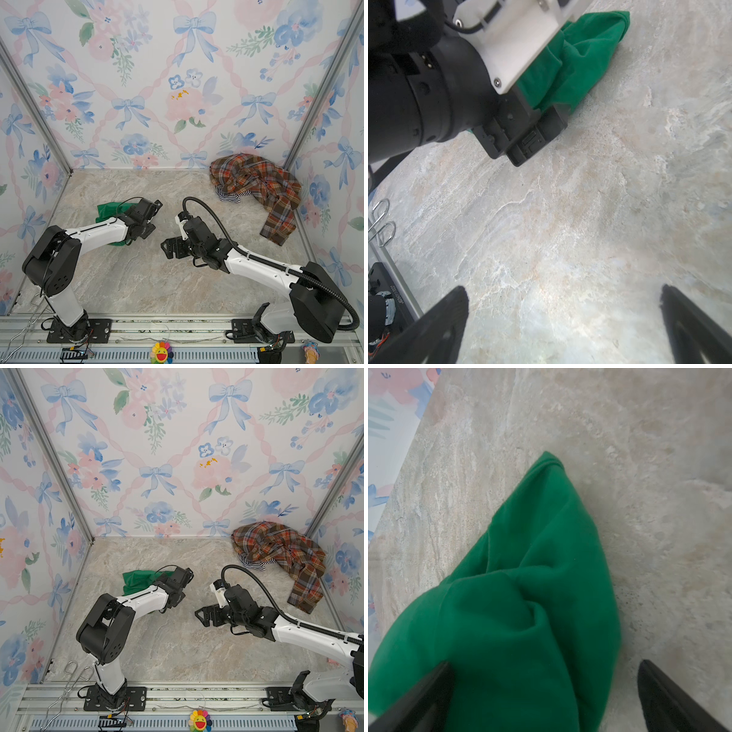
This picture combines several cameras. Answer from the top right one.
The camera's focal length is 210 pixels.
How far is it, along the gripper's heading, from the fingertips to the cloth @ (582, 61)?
Around 0.217 metres to go.

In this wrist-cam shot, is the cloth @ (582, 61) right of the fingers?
yep

